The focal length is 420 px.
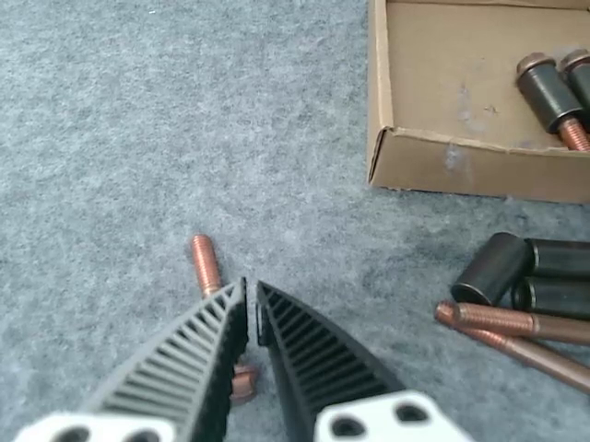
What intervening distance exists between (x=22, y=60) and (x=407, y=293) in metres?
0.252

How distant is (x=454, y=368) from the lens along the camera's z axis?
156 mm

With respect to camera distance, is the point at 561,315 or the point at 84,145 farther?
the point at 84,145

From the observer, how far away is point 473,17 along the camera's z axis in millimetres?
248

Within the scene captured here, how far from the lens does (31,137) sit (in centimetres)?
21.7

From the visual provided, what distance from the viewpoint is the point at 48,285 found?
179 millimetres

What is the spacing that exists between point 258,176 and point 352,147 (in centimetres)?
4.8

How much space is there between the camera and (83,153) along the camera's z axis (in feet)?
0.690

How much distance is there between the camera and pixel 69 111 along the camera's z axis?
8.76 inches

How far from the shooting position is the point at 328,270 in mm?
178

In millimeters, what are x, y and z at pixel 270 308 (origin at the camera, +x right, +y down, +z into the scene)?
(-6, 24, 119)

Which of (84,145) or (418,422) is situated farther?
(84,145)

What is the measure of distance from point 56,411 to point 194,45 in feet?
0.642

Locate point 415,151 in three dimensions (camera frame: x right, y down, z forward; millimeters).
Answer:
(51, -30, 174)

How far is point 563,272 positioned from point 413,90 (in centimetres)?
11.7

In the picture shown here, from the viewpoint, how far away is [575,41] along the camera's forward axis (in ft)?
0.771

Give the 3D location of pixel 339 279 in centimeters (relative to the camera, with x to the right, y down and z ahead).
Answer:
(2.0, 2.3, 17.6)

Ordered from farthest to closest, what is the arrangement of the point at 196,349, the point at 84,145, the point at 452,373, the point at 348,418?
the point at 84,145, the point at 452,373, the point at 196,349, the point at 348,418

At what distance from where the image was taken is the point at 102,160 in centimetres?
20.8

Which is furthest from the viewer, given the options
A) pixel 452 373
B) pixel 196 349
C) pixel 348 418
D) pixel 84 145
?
pixel 84 145

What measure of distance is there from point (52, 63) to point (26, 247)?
11.7 centimetres

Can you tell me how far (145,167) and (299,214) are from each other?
0.080m

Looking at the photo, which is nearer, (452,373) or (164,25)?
(452,373)
